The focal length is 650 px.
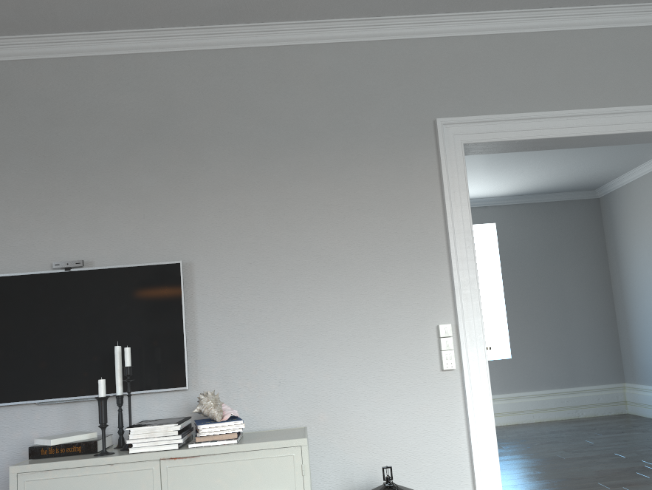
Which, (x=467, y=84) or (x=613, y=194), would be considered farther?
(x=613, y=194)

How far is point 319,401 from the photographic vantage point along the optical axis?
10.2ft

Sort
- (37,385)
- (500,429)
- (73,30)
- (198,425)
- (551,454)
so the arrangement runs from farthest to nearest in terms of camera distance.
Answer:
(500,429), (551,454), (73,30), (37,385), (198,425)

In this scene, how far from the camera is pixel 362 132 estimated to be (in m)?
3.33

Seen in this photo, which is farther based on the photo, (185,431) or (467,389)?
(467,389)

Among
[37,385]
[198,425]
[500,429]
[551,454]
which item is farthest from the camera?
[500,429]

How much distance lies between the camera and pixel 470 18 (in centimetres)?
338

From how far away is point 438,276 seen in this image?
3228 millimetres

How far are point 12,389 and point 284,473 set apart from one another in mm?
1386

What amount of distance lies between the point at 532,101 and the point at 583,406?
548 cm

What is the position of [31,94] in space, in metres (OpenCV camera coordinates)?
(-1.46, -0.75, 3.31)

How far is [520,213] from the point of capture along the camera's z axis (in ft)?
26.5

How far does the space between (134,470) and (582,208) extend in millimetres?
6964

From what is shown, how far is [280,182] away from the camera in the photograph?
129 inches

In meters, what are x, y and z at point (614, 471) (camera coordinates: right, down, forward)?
(2.16, 1.69, 4.82)

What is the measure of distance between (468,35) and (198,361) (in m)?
2.15

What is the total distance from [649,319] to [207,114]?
587 centimetres

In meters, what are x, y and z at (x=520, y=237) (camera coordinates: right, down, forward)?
(2.41, -0.09, 8.04)

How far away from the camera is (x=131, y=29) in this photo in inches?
129

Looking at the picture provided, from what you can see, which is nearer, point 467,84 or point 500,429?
point 467,84

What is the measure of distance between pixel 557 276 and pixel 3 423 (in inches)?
259

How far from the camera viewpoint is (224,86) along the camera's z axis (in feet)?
11.0

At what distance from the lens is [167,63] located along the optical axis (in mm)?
3357
